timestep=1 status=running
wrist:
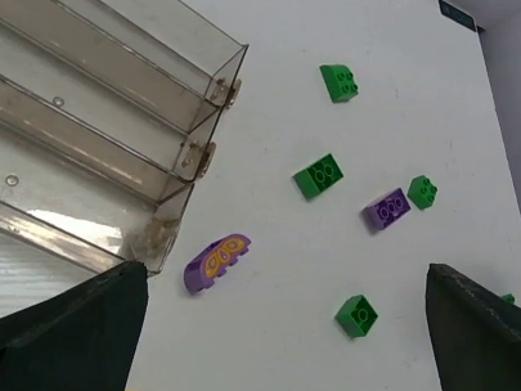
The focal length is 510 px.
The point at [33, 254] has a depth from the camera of fifteen inches.
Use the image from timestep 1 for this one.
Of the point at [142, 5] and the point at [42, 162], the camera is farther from the point at [142, 5].
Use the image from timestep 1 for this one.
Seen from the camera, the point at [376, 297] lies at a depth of twenty-two inches.
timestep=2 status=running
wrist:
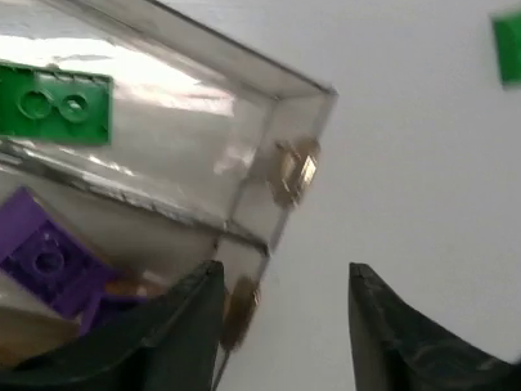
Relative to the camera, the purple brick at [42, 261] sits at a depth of nine inches.
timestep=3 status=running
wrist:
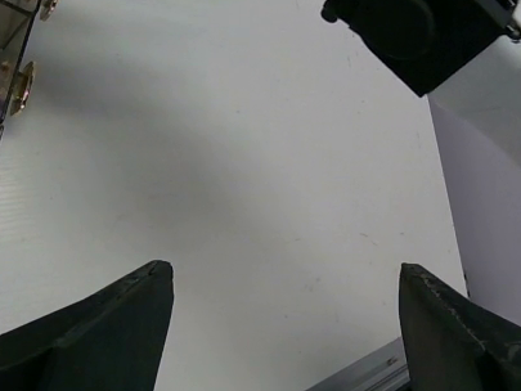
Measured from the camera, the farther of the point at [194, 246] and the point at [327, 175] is the point at [327, 175].
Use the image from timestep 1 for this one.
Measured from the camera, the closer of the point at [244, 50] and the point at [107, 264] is the point at [107, 264].
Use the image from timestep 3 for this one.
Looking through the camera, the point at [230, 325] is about nineteen inches away.
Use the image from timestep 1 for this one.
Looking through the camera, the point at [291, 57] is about twenty-four inches away.
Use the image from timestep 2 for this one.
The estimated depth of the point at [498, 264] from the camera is fourteen inches.
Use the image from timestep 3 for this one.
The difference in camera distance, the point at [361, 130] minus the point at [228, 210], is six inches.
